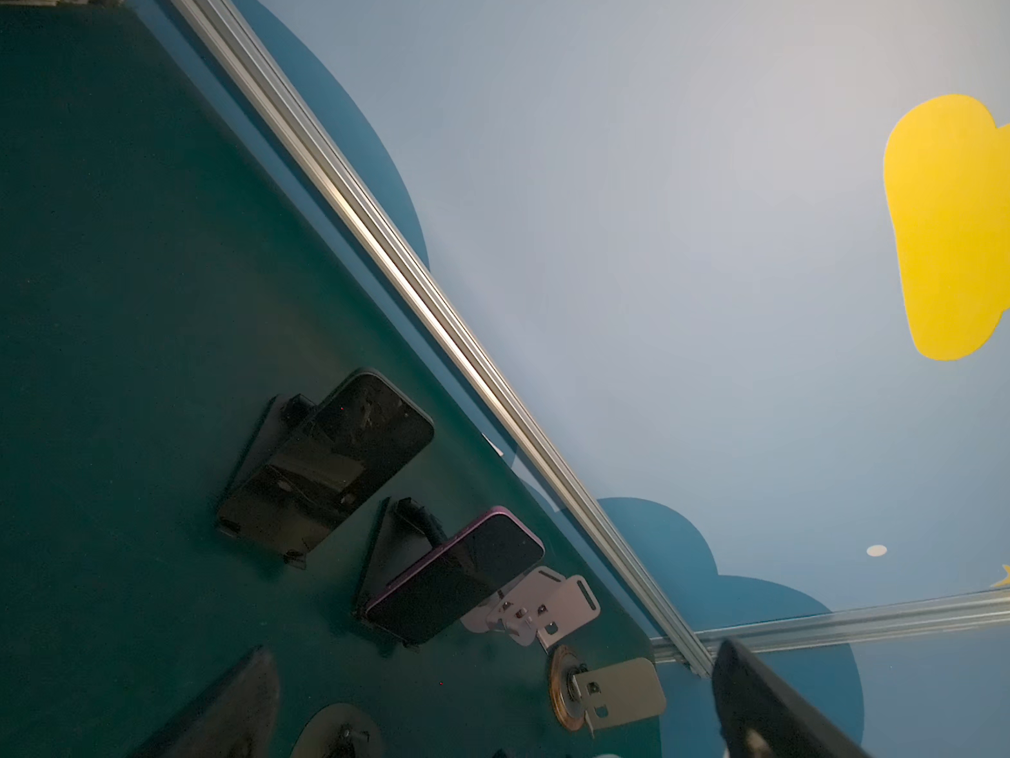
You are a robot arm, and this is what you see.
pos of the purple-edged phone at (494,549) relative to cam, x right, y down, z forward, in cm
(-0.1, 10.0, 33.9)
